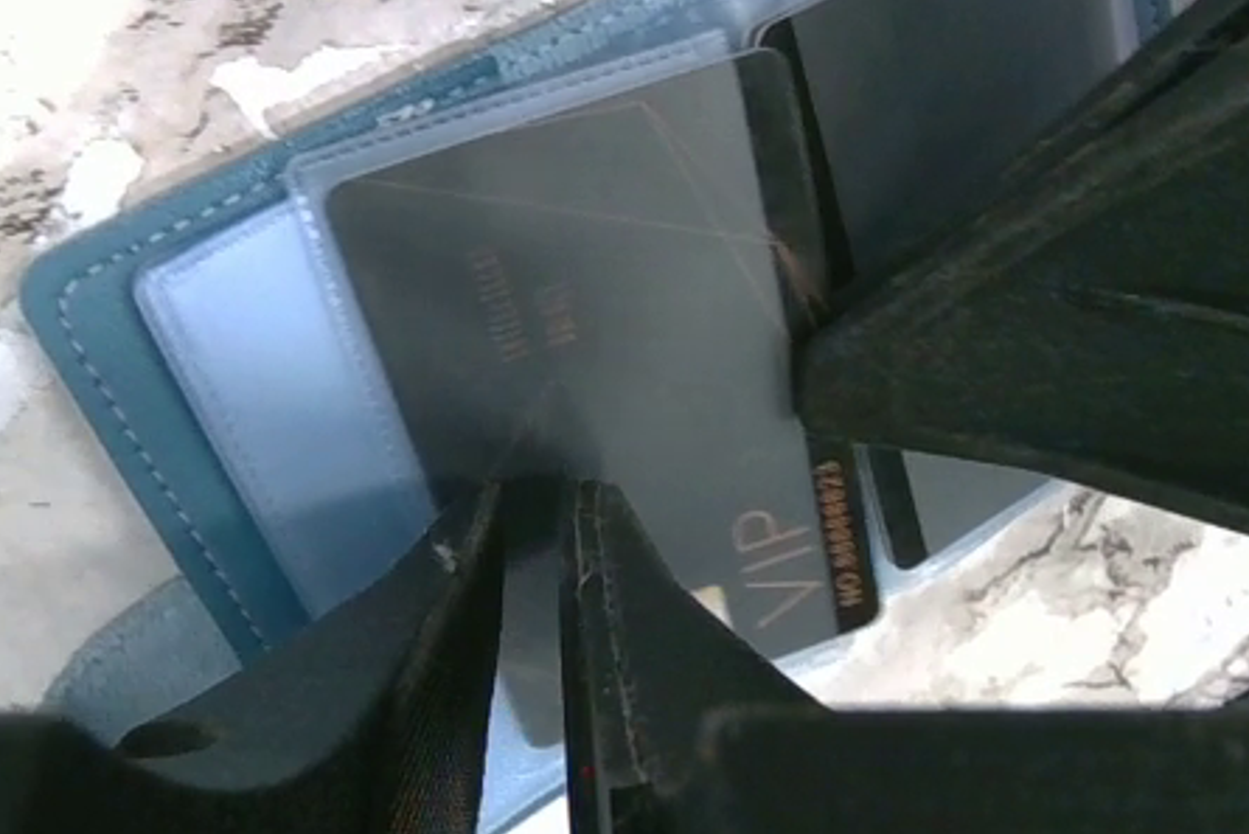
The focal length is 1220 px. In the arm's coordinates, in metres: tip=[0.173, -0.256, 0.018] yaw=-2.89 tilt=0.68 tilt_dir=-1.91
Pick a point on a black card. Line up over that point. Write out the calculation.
Black card: at (582, 254)
Spot straight below the gripper: (496, 471)
Error right in the picture ≈ 0.009 m
Error up in the picture ≈ 0.030 m
Picture right, in the arm's axes = (cos(yaw), sin(yaw)) = (cos(-2.89), sin(-2.89)) = (-0.969, -0.249)
Picture up, in the arm's axes = (-sin(yaw), cos(yaw)) = (0.249, -0.969)
Move = error right × picture right + error up × picture up = 0.009 × (-0.969, -0.249) + 0.030 × (0.249, -0.969) = (-0.001, -0.031) m
Goal = tip + move = (0.173, -0.256) + (-0.001, -0.031) = (0.172, -0.287) m
Distance to move = √((-0.001)² + (-0.031)²) = 0.031 m
Lined up before moving (within 0.02 m)? 0.031 ≥ 0.02, so no
